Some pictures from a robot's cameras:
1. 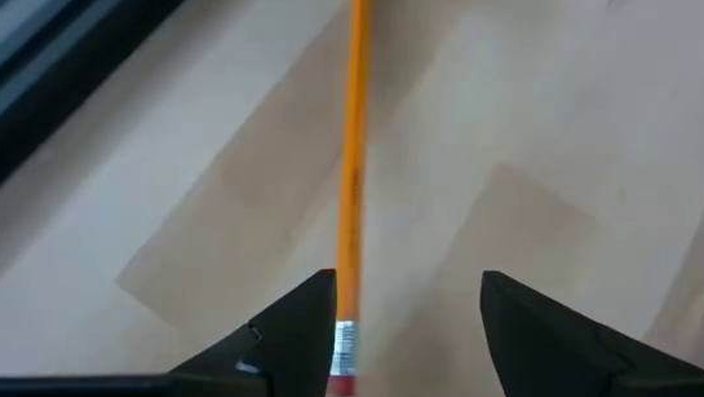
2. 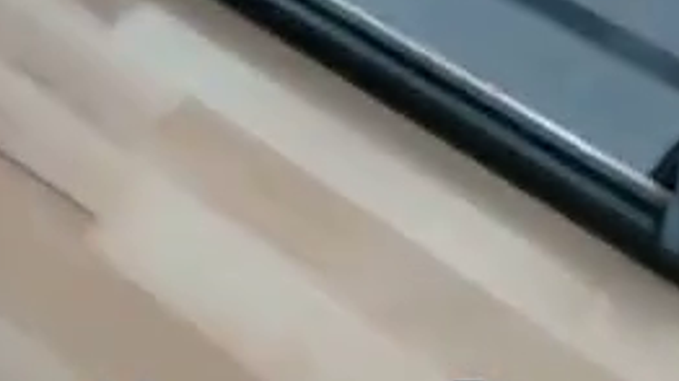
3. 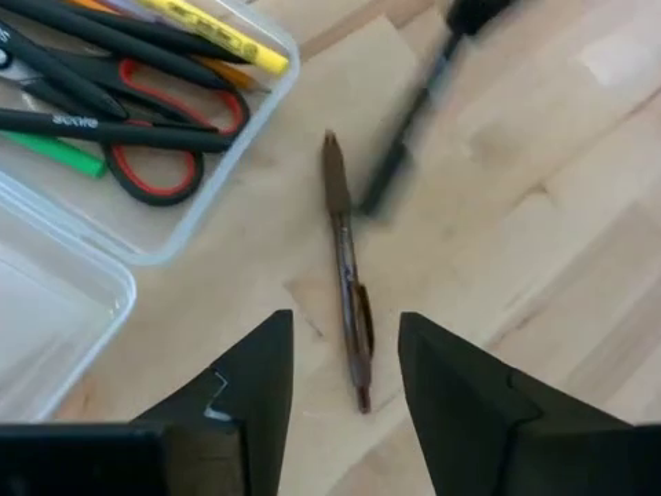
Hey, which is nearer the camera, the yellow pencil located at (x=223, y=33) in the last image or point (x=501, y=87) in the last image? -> yellow pencil located at (x=223, y=33) in the last image
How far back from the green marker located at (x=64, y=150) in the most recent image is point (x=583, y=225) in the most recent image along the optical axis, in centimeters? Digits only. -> 6.9
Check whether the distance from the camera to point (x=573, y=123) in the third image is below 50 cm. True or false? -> True.
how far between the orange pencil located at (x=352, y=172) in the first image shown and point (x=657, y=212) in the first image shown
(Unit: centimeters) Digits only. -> 11.2
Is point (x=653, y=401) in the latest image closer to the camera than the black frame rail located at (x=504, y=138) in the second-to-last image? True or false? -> True.
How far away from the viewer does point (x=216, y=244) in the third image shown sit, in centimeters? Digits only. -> 21.6
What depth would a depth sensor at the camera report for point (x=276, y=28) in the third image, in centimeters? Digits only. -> 24.3
